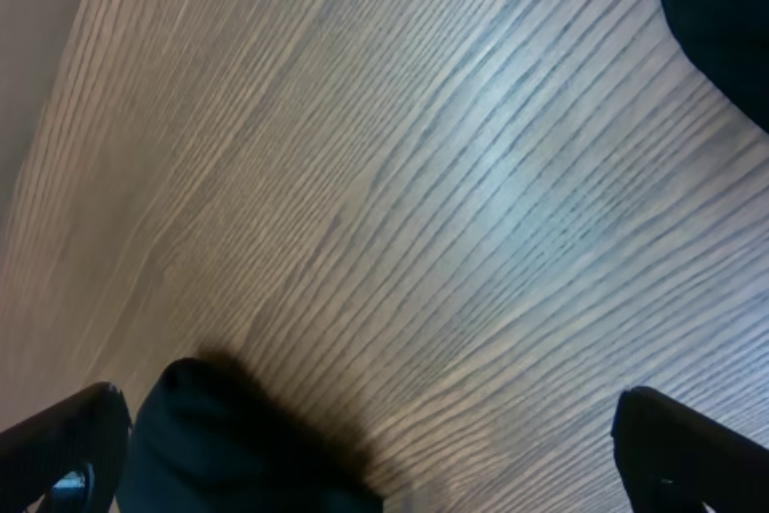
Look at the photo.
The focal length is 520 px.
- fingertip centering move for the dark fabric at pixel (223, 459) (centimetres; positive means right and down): [-10.4, +23.1]
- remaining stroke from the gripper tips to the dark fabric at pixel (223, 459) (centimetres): 18.9
